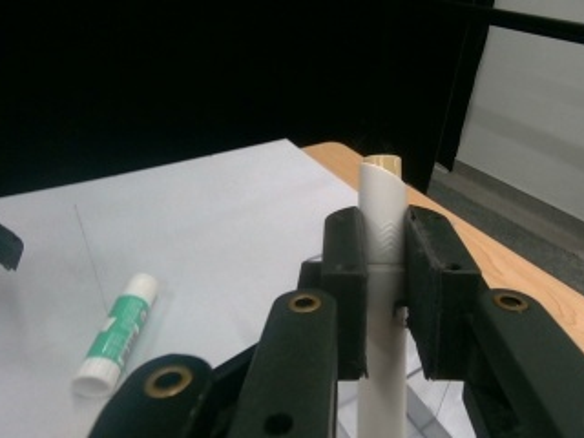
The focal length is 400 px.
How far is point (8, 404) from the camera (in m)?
0.26
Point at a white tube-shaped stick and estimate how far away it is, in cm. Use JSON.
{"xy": [382, 406], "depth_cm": 9.0}
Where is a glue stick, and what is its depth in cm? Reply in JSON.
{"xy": [93, 382], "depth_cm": 25.8}
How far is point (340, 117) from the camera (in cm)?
122.3
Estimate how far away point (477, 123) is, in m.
1.79
